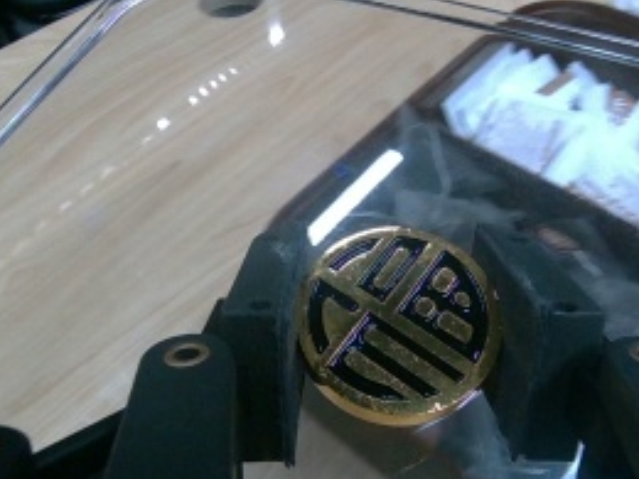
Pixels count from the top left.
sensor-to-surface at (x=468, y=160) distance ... 235 millimeters
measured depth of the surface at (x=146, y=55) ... 379 millimeters
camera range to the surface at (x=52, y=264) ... 274 millimeters
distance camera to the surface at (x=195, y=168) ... 309 millimeters
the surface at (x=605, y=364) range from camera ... 69 millimeters
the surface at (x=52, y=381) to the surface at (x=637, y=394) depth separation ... 174 millimeters
